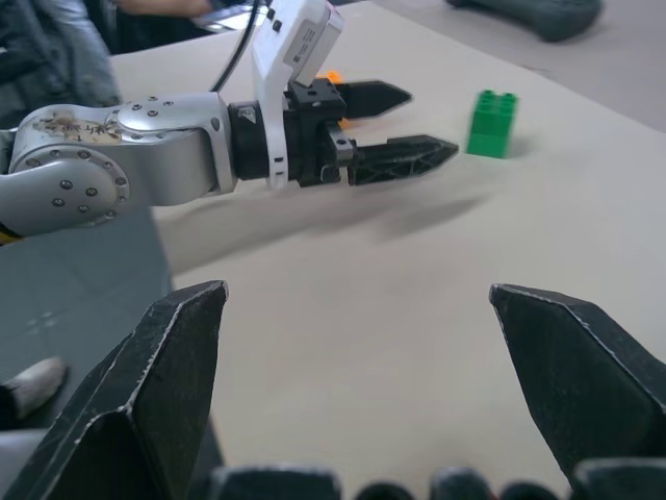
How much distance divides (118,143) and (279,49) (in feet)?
0.332

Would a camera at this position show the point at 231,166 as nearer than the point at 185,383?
No

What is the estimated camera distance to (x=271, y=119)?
0.241 meters

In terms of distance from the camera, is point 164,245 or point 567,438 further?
point 164,245

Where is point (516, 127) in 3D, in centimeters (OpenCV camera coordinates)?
(15.4, -10.0, 33.7)

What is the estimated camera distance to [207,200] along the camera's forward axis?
30.6 centimetres

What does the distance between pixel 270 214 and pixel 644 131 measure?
29.6 cm

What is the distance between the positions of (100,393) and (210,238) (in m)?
0.228

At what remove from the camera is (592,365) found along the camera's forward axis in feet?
0.221

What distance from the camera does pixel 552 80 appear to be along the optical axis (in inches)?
15.46

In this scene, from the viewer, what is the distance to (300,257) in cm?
25.7

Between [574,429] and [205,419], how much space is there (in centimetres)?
6.7

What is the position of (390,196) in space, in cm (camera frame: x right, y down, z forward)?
(4.3, -3.7, 28.9)

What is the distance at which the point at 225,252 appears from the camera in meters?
0.268

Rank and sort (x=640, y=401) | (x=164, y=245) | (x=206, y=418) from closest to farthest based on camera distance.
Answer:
(x=640, y=401)
(x=206, y=418)
(x=164, y=245)

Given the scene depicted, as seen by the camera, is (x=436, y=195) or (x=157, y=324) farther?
(x=436, y=195)

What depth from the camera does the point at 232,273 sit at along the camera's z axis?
25.4 cm

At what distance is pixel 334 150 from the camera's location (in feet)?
0.782

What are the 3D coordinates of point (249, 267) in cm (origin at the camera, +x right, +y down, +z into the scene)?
(-4.9, 1.1, 25.6)

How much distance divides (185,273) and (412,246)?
0.142 meters

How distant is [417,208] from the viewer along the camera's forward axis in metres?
0.277

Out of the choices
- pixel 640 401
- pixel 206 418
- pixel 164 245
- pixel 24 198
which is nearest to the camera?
pixel 640 401

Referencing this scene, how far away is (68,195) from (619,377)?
24.6 centimetres
